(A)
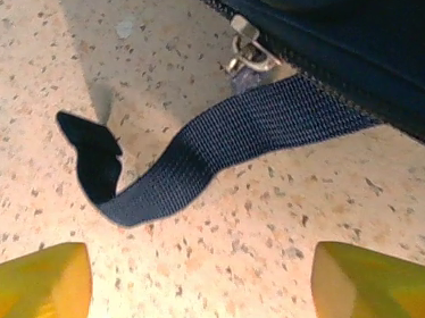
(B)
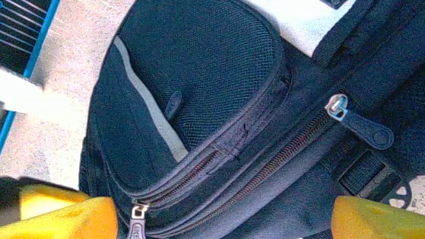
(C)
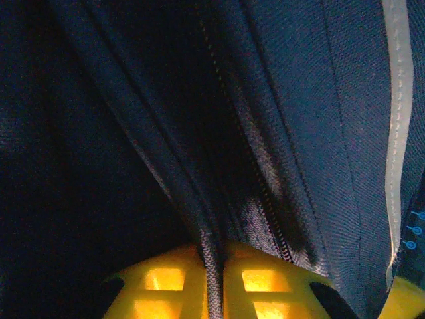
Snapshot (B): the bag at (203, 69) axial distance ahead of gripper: 138 millimetres
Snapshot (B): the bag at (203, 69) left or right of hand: left
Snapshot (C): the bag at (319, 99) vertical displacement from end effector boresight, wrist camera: up 52 millimetres
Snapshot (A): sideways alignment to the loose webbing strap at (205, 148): right 2 millimetres
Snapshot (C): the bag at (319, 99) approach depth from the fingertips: 14 millimetres
